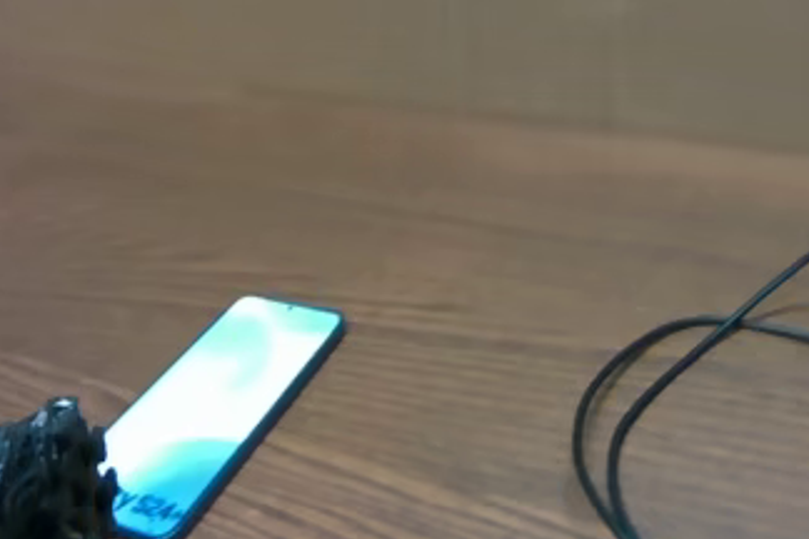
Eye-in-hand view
Align with the phone at pixel (198, 420): left or right?
A: right
B: left
Answer: B
What forward advance puts the fingertips level with the phone at pixel (198, 420)?
A: 9.5 inches
B: 29.3 inches
C: 20.1 inches
D: 13.8 inches
Answer: A
